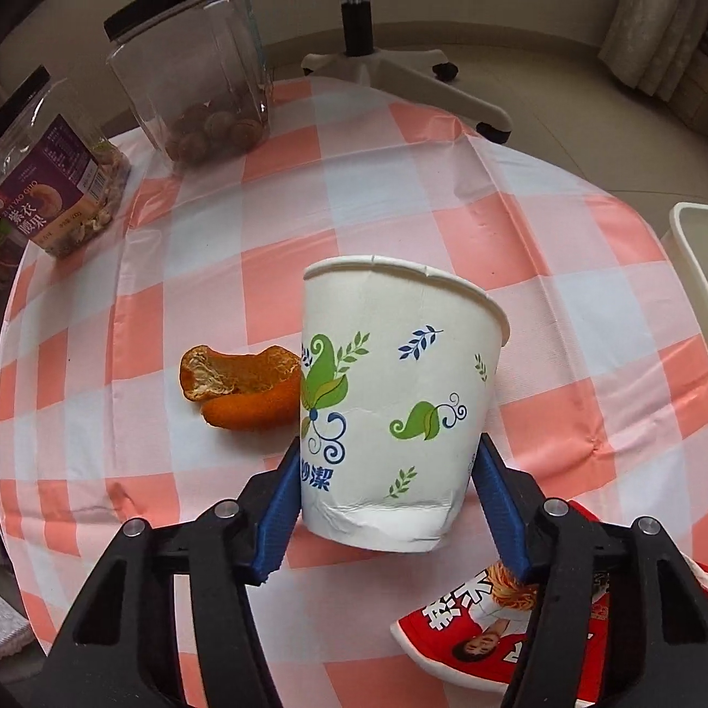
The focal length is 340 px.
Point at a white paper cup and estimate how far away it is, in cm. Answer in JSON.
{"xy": [398, 382], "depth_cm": 8.8}
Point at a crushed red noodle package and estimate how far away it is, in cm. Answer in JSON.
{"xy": [507, 638], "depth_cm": 8.0}
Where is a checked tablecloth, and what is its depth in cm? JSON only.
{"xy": [398, 180], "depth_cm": 18.2}
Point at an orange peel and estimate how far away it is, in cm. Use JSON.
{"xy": [240, 387], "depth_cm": 14.7}
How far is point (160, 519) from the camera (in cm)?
13.1
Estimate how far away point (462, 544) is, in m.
0.130
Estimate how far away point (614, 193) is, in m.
0.518
